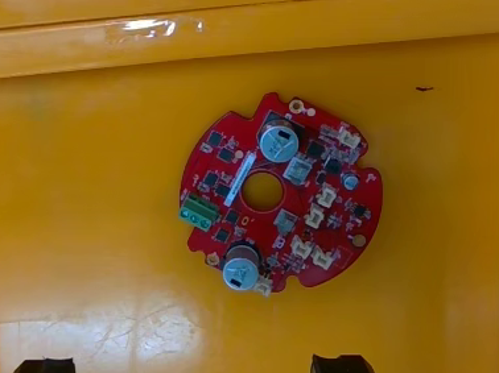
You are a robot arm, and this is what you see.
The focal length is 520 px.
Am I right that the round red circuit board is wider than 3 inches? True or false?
True
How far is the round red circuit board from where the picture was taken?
Around 9.3 inches
